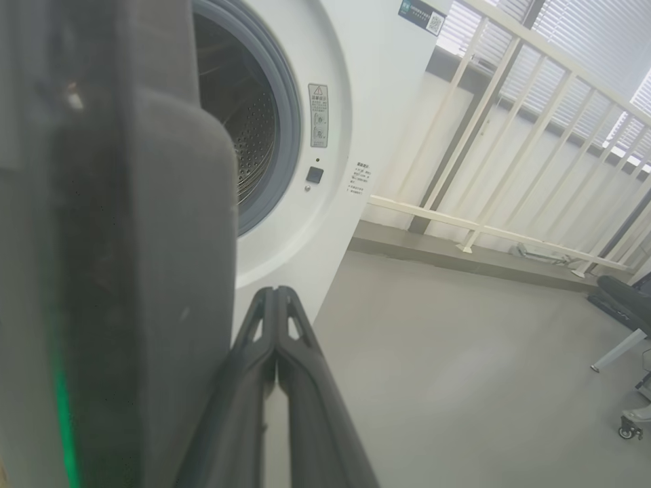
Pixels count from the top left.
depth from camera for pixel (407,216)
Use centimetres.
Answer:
169.1 cm
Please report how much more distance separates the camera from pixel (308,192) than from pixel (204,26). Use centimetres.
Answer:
15.4 cm
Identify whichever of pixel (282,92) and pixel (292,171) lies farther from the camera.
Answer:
pixel (292,171)
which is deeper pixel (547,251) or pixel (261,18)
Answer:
pixel (547,251)
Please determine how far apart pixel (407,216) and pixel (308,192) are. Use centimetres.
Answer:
126.3 cm
